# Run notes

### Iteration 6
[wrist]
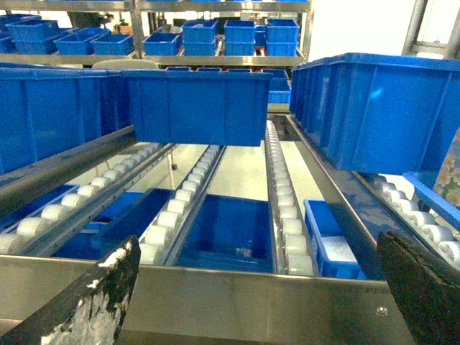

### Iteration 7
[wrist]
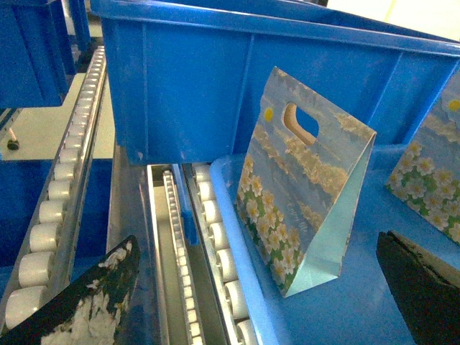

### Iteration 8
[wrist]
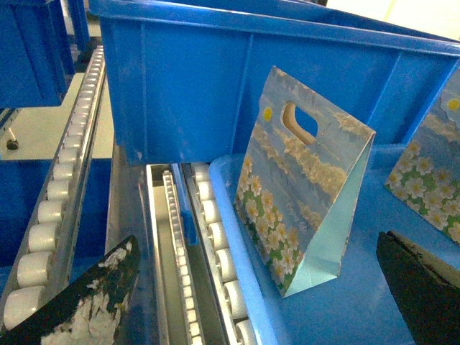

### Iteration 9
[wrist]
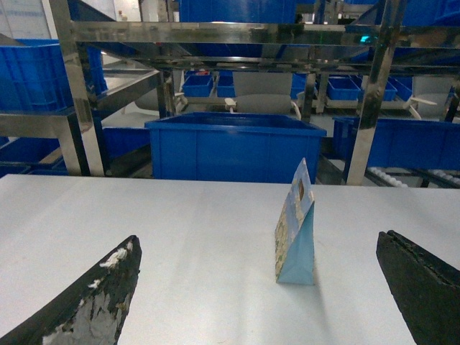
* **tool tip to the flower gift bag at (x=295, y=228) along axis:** 23.2 centimetres
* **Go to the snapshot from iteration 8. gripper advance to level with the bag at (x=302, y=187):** 10.4 centimetres
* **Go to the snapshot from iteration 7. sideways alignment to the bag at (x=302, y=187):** right by 3.9 centimetres
